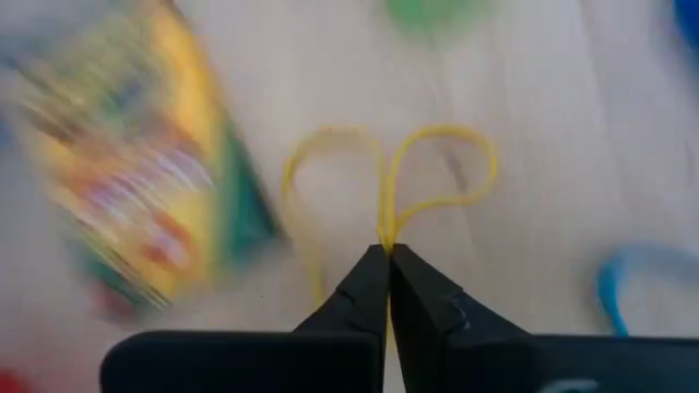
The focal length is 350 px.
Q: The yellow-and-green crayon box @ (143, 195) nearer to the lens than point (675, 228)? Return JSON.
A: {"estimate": false}
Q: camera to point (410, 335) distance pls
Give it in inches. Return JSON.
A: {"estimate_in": 3.1}
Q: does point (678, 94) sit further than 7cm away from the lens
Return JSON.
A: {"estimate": true}
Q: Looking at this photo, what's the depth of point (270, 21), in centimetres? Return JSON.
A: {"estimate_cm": 14.3}
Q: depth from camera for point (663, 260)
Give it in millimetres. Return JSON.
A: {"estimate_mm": 114}
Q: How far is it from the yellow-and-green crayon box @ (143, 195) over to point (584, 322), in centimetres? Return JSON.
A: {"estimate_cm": 17.3}
